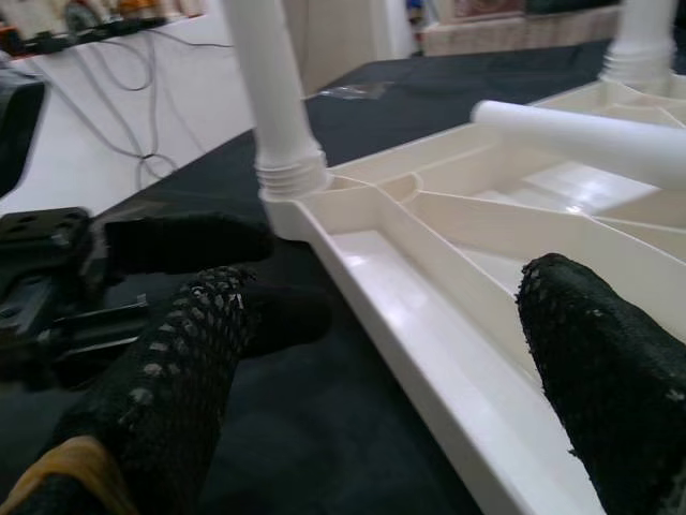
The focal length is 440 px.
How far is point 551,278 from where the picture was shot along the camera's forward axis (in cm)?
8.5

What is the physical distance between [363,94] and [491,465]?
600 millimetres

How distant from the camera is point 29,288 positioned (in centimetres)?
14.4

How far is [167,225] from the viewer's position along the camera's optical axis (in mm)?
208

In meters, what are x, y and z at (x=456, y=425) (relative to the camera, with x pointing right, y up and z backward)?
(0.036, -0.056, -0.139)

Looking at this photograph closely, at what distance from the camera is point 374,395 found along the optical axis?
0.18 meters

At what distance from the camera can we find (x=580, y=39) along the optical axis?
33.23 inches

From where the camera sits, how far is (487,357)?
18.7 cm

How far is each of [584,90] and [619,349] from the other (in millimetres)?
355

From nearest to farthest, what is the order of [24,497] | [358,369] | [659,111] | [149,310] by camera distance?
[24,497] → [149,310] → [358,369] → [659,111]

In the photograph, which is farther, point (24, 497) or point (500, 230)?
point (500, 230)

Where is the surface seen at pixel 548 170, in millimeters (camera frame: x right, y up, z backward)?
(151, 61, -320)

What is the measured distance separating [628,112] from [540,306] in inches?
13.05

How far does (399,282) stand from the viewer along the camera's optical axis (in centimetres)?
24.1

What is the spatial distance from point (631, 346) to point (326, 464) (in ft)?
0.42

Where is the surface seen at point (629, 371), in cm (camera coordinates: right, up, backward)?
(4.2, -1.7, -6.3)

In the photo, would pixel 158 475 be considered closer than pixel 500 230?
Yes

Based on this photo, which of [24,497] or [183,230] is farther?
[183,230]

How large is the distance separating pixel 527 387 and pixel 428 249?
0.09 metres

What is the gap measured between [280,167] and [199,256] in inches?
3.91

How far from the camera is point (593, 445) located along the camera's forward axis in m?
0.07

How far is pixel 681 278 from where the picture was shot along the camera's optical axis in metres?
0.17

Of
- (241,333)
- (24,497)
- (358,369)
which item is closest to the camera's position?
(24,497)
